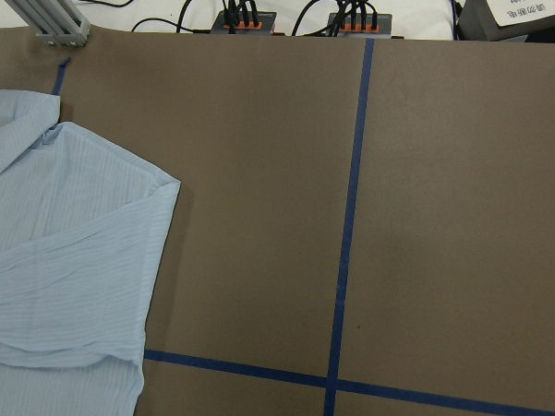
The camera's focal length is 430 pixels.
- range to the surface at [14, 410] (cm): 44.9
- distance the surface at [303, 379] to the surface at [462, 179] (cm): 26.8
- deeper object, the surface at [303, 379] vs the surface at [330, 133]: surface at [330, 133]
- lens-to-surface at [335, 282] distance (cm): 44.5
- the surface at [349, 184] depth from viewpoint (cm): 47.4
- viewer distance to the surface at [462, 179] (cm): 45.8
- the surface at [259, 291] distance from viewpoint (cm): 45.4
